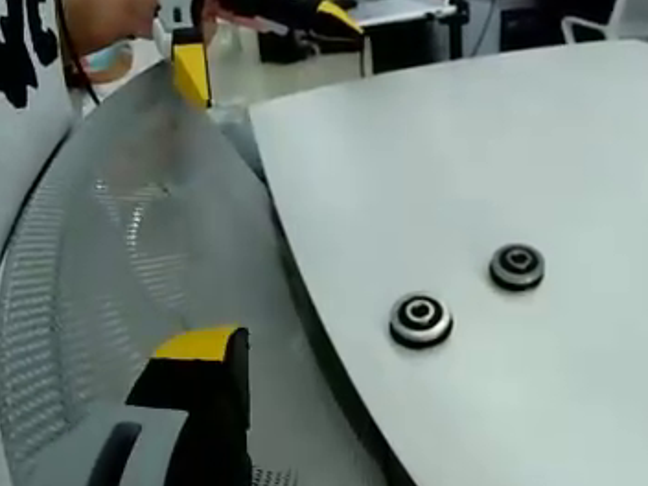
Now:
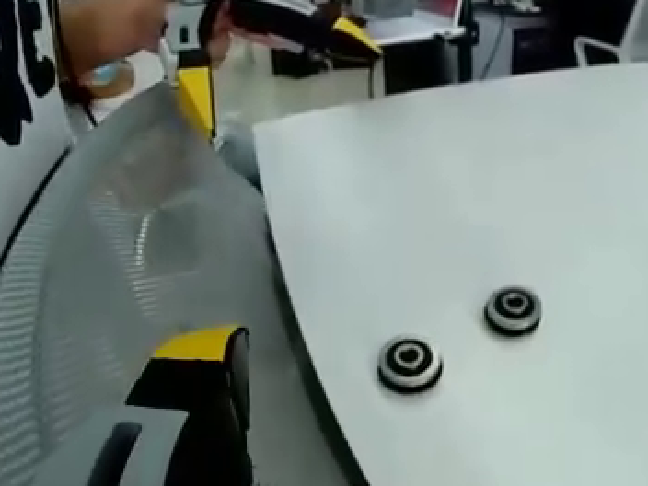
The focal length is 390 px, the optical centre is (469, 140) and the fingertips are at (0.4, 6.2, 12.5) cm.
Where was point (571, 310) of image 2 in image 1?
[572, 267]
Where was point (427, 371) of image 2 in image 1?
[437, 326]
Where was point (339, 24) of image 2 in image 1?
[324, 7]
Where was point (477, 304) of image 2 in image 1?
[482, 261]
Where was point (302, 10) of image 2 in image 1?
out of view
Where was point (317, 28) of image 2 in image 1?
[303, 10]
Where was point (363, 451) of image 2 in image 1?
[377, 410]
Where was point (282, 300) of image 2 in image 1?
[289, 272]
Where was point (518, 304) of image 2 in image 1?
[522, 260]
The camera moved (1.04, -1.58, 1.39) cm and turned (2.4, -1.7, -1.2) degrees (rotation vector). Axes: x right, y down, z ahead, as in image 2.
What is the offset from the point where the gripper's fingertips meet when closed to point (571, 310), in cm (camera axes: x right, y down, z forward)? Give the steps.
Same point in image 1: (572, 267)
Lens distortion: too large to triangulate
Estimated depth ≈ 29.1 cm
Right of the camera ≈ 8.3 cm
Down from the camera ≈ 14.0 cm
Offset = (right, down, depth) − fingertips = (8.3, 14.0, 29.1) − (0.4, 6.2, 12.5) = (7.9, 7.8, 16.6) cm
Between the fingers? no
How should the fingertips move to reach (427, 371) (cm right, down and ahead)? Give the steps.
Same point in image 1: (437, 326)
Lens distortion: too large to triangulate
Estimated depth ≈ 21.8 cm
Right of the camera ≈ -2.7 cm
Down from the camera ≈ 14.9 cm
Offset = (right, down, depth) − fingertips = (-2.7, 14.9, 21.8) − (0.4, 6.2, 12.5) = (-3.1, 8.7, 9.3) cm
Between the fingers? no
